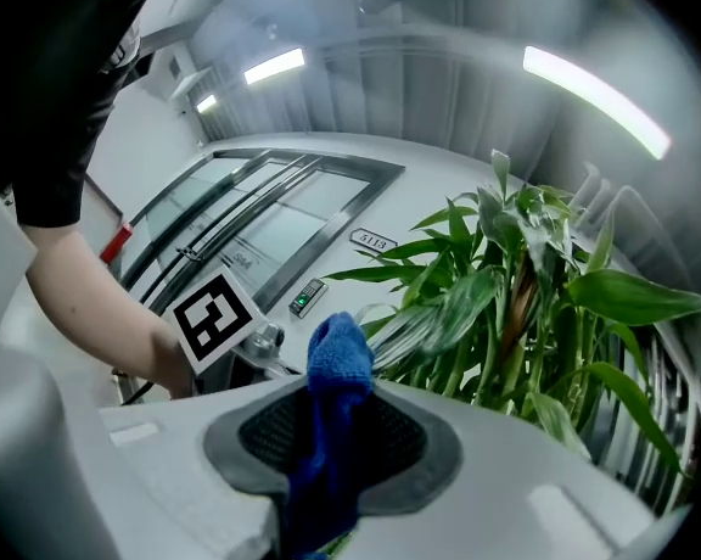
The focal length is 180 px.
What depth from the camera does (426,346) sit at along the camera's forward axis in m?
0.135

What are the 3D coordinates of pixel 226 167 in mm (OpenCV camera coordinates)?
(-1814, -1713, 2172)

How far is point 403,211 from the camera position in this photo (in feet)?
3.478

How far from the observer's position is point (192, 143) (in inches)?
113.89

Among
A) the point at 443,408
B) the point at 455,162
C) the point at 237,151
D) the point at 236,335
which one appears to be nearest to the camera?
the point at 443,408

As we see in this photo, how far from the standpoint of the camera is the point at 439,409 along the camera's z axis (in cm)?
6.3

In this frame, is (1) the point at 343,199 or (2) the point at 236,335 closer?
(2) the point at 236,335

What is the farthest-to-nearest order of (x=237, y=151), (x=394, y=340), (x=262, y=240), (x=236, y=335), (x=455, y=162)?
(x=237, y=151), (x=455, y=162), (x=262, y=240), (x=394, y=340), (x=236, y=335)

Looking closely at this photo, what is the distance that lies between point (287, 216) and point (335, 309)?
86.1cm

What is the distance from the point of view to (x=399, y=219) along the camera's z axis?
102.1cm

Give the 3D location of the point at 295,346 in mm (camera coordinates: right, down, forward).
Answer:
(-223, 269, 693)

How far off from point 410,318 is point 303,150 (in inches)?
85.34

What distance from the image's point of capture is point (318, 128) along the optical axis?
2188 millimetres

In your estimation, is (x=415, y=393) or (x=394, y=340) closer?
(x=415, y=393)

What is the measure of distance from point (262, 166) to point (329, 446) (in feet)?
8.408

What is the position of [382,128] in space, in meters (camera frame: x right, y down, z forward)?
(0.390, -1.744, 1.778)

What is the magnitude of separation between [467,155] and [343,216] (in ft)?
5.066

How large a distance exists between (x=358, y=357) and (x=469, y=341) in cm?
26.2

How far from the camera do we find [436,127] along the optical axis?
4.789 ft

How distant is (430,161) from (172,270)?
234.9 centimetres

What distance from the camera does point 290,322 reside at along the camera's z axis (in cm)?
75.4

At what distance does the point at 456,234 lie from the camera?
0.326 m

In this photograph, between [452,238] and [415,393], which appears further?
[452,238]
